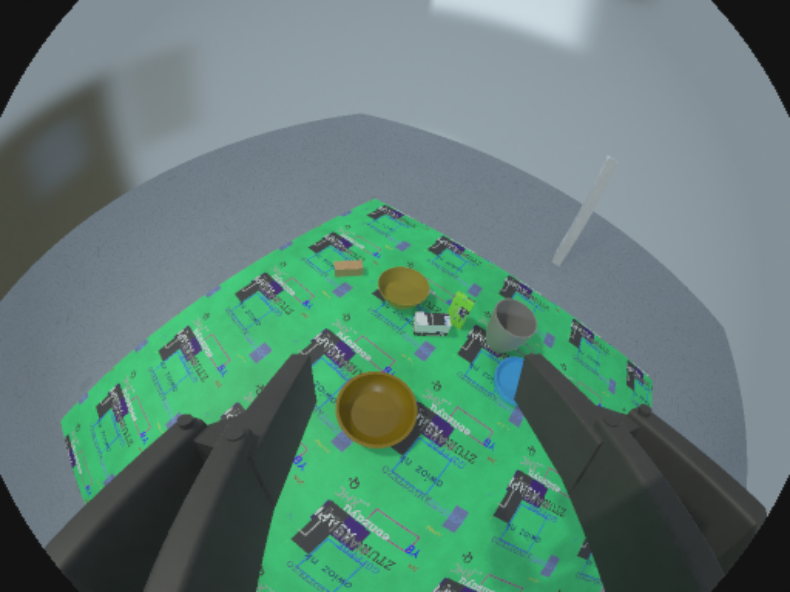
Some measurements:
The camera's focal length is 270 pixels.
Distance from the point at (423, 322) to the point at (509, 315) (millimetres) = 175 mm
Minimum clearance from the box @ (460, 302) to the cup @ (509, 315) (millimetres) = 36 mm
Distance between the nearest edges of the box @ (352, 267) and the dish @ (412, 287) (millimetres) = 45 mm
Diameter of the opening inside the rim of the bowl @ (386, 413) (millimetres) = 105 mm
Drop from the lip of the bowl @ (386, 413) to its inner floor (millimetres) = 30 mm
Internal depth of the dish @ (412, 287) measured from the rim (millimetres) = 27 mm
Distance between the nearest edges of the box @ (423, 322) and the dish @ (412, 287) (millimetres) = 18 mm
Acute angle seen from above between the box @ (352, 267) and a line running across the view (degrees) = 12 deg
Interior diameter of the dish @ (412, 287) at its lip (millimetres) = 97 mm
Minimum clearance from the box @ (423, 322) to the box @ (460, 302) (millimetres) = 11 mm
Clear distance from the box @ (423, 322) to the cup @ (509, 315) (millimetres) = 68 mm
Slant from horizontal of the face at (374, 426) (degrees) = 0 deg
